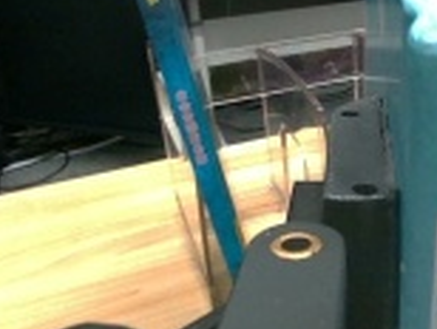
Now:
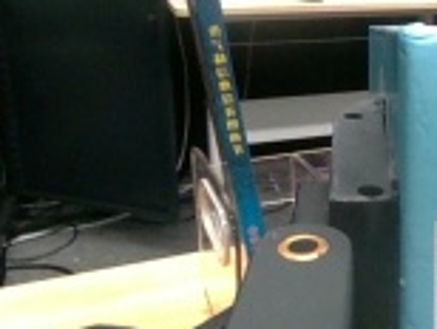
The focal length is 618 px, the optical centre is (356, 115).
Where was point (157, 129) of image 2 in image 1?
[139, 48]
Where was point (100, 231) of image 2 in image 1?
[93, 155]
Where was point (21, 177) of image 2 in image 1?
[5, 105]
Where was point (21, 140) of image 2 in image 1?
[1, 68]
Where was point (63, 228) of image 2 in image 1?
[55, 154]
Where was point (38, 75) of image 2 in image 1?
out of view
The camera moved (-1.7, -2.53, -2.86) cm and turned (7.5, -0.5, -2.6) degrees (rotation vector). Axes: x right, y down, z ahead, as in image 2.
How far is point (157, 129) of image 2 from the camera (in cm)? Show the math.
In image 1: (139, 48)
Lens distortion: small
Without the rotation = (139, 48) rotated by (-7.5, 0.5, 2.6) degrees = (148, 120)
Shift in x = 148 − 157 = -9 px, too small to triangulate
Depth ≈ 172.2 cm
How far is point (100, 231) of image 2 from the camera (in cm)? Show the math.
In image 1: (93, 155)
Lens distortion: small
Without the rotation = (93, 155) rotated by (-7.5, 0.5, 2.6) degrees = (92, 225)
Shift in x = 92 − 100 = -8 px, too small to triangulate
Depth ≈ 196.7 cm
